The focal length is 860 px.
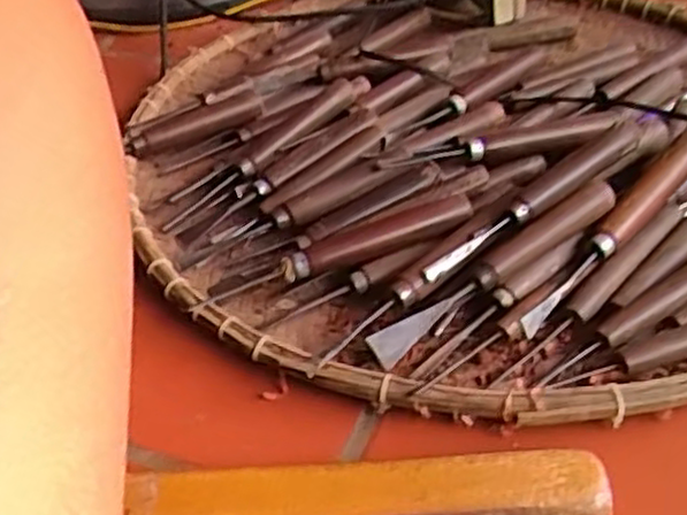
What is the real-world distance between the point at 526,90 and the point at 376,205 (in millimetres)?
204

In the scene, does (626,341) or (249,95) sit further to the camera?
(249,95)

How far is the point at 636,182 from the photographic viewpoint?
0.547m

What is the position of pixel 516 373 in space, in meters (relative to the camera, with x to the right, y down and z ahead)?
(0.095, 0.063, 0.474)

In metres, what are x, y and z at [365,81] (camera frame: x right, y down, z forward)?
(0.017, -0.135, 0.658)

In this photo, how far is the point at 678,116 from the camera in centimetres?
62.9

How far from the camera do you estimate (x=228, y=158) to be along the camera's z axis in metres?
0.640

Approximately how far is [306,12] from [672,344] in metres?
0.476

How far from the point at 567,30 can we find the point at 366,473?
50.6 centimetres

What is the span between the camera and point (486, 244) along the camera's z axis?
19.96 inches

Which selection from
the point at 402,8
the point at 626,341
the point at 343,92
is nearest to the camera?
the point at 626,341

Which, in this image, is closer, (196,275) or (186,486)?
(186,486)

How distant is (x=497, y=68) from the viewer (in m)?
0.691

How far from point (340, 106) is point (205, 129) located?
10.8cm

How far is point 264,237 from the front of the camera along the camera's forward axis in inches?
22.34

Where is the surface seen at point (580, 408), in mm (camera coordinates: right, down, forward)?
(119, 76, 435)

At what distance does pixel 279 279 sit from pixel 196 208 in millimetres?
102

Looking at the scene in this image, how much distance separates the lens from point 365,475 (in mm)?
404

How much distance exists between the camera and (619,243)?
0.523 metres

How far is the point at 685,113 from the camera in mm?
642

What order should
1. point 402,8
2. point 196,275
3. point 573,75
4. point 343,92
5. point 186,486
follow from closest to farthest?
point 186,486 < point 196,275 < point 343,92 < point 573,75 < point 402,8

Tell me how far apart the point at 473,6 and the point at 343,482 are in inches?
20.68

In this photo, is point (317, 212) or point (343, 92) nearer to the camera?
point (317, 212)
